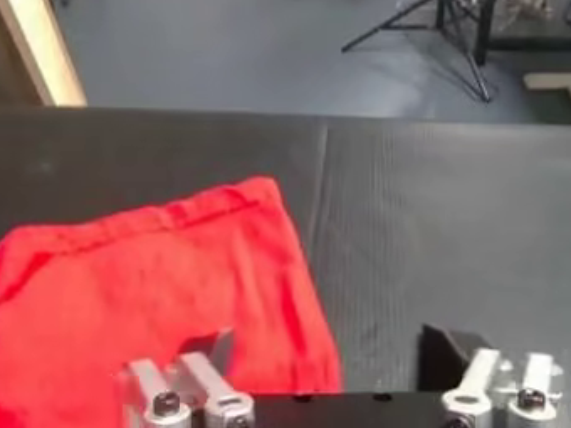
Operator: Assess if point [298, 328] is at a larger distance from the camera than point [219, 126]. Yes or no?
Robot: no
Operator: Would you say point [511, 17] is behind point [326, 235], depth-wise, from the camera's view? Yes or no?
Robot: yes
Operator: What distance separates point [469, 57] from the camera? Measure in centimetres. Leave out the unit.
Robot: 198
Operator: Answer this for the image: point [145, 145] closer to the camera than point [445, 240]? Yes or no?
Robot: no
Operator: Give an estimate of the distance between point [298, 328] and point [511, 17]. Measure in centimetres. Leave out the unit.
Robot: 237
